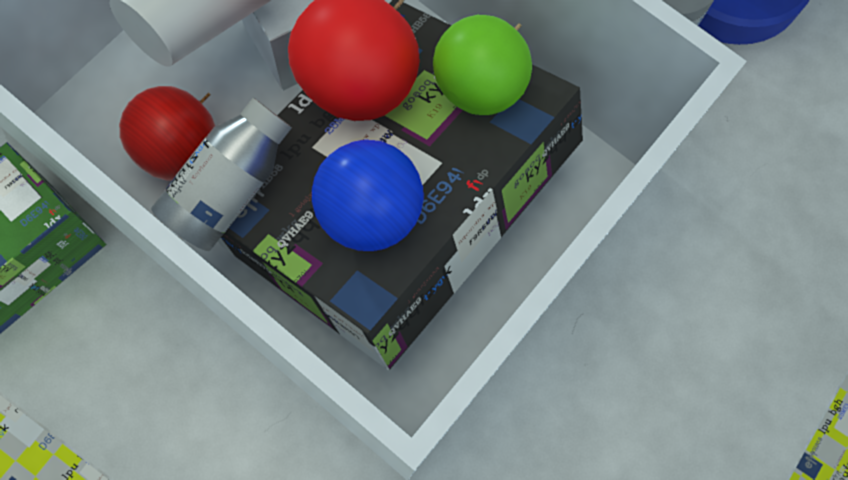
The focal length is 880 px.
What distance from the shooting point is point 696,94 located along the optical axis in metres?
0.503

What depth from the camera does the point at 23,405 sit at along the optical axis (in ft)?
1.982

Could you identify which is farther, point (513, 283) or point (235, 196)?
point (513, 283)

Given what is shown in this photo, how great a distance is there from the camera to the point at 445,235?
0.532 meters

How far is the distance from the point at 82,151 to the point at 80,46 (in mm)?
78

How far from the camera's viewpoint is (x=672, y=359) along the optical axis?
24.84 inches

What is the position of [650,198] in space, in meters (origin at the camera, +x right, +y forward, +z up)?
(0.171, 0.666, 0.031)

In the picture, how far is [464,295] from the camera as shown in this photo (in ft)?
2.085

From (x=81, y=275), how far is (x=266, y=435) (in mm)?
178

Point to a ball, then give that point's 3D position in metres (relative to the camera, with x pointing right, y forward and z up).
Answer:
(367,195), at (-0.031, 0.485, 0.025)

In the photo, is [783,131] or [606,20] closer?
[606,20]

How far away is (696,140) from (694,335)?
0.154 m

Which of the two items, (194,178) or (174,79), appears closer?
(194,178)

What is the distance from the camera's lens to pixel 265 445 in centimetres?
60.3

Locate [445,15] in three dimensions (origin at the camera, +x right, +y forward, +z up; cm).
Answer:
(1.7, 69.3, 17.7)

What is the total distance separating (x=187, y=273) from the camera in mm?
462

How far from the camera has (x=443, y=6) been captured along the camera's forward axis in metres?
0.684

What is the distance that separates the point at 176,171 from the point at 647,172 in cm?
32.1
